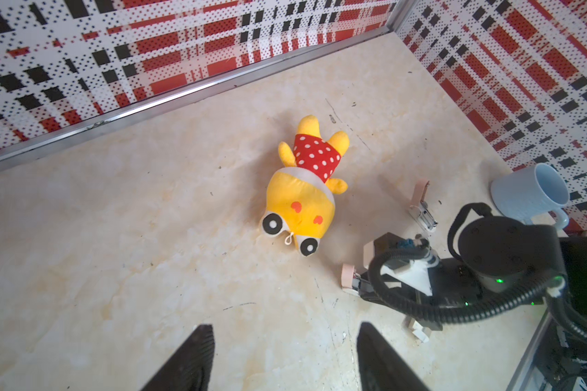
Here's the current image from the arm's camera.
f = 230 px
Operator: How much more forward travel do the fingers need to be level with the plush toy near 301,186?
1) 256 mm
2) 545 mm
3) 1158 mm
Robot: 1
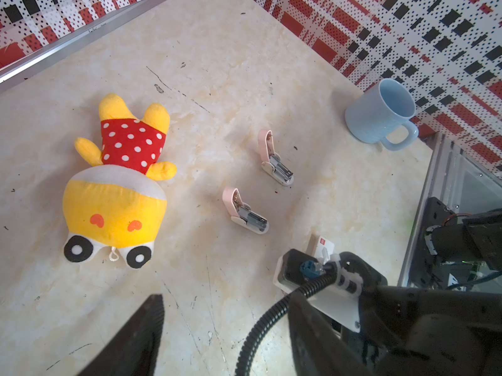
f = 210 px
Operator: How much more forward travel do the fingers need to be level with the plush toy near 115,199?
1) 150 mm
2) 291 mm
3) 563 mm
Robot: 1
